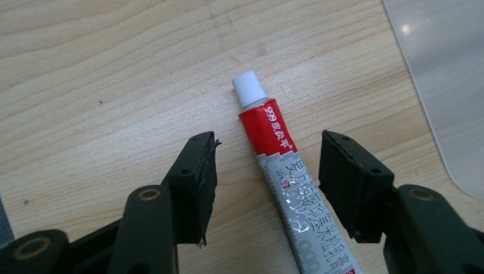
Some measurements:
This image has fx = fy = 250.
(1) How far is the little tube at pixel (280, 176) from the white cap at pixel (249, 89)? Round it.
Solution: 5 centimetres
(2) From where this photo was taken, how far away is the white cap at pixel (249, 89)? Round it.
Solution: 13 centimetres
